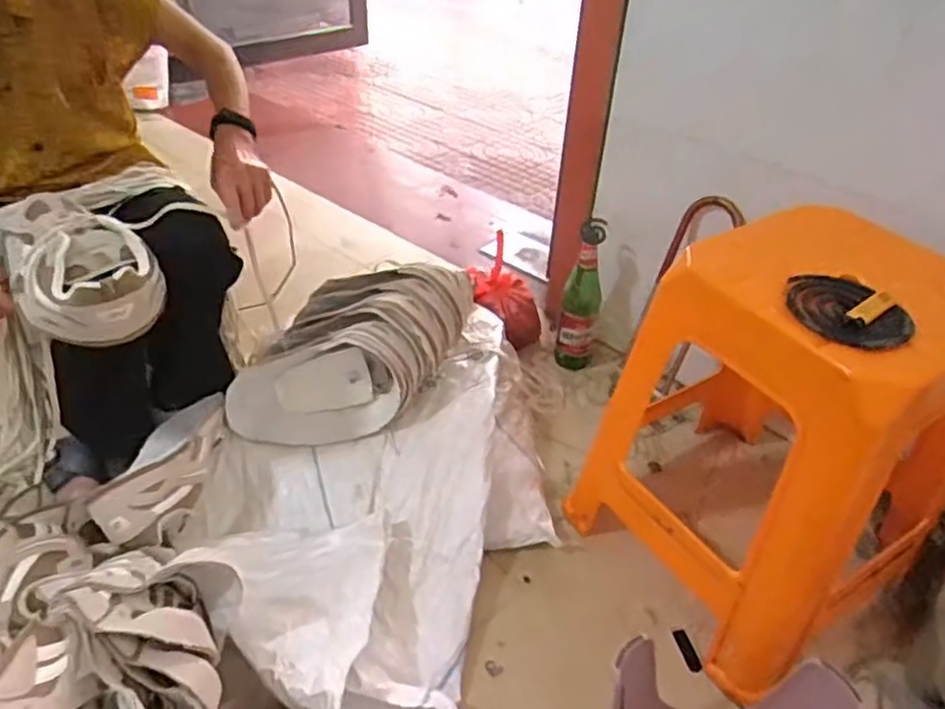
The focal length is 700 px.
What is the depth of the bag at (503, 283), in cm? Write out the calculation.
Edge pixels: (496, 238), (541, 333)
Physical span ≈ 21.0 cm
Apparent span = √((541 - 496)² + (333 - 238)²) = 105 px
Depth = focal length × physical span / apparent span = 700 × 21.0 / 105 = 140.0 cm
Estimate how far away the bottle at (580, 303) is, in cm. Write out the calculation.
Edge pixels: (597, 217), (569, 370)
Physical span ≈ 28.4 cm
Apparent span = √((597 - 569)² + (370 - 217)²) = 156 px
Depth = focal length × physical span / apparent span = 700 × 28.4 / 156 = 127.4 cm
